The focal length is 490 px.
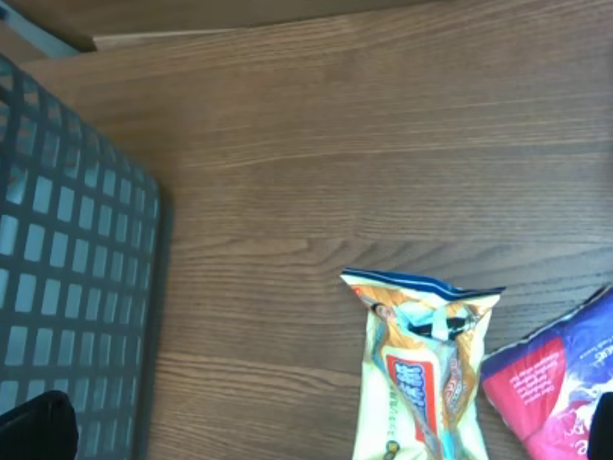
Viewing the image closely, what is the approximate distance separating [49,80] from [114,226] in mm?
373

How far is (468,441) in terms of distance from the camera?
378 millimetres

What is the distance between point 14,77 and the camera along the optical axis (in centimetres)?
34.9

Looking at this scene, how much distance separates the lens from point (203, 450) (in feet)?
1.548

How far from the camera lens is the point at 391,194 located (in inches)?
18.52

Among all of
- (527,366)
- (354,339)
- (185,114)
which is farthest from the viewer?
(185,114)

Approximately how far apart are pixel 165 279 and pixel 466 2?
424 millimetres

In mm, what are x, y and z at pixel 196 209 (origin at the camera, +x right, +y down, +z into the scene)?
(-121, -22, 548)

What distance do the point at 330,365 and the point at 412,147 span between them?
8.70 inches

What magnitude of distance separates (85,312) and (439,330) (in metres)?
0.280

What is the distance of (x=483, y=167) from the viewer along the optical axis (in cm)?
44.5

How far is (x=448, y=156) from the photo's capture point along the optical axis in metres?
0.459

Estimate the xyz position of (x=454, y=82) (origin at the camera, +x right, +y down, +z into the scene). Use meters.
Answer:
(0.144, -0.143, 0.477)

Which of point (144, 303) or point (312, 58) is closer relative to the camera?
point (144, 303)

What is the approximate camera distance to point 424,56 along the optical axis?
1.628 feet

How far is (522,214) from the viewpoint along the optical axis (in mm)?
422

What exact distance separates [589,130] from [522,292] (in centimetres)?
15.4

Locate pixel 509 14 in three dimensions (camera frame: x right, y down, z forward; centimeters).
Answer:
(19.7, -20.9, 47.5)

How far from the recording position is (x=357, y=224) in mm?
475

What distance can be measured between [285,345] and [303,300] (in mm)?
47

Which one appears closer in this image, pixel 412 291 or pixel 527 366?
pixel 527 366

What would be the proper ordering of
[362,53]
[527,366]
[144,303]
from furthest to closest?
[362,53] > [144,303] > [527,366]

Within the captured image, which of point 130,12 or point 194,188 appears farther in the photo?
point 130,12
